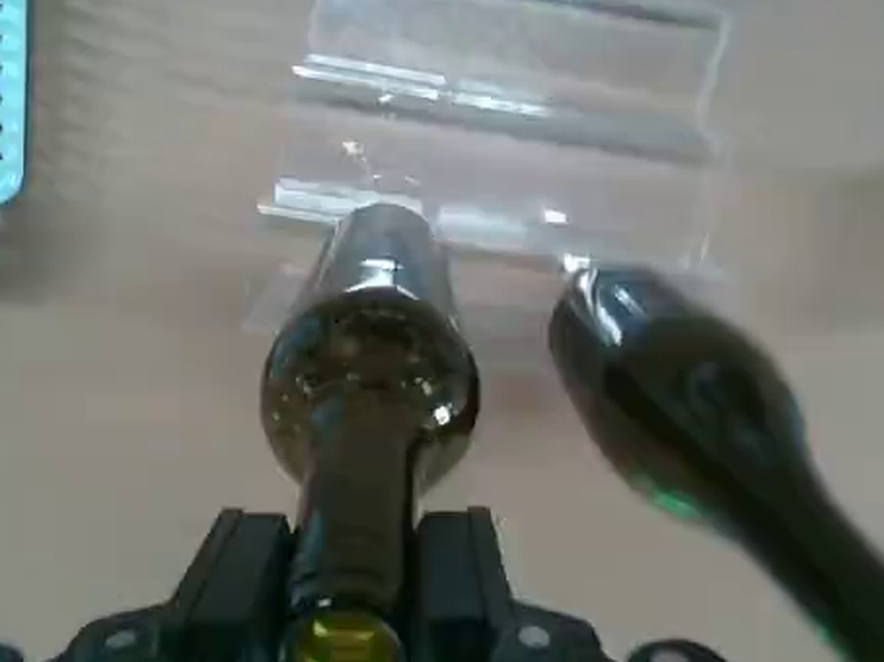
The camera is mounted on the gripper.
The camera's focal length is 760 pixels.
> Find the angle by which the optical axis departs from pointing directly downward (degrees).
about 17°
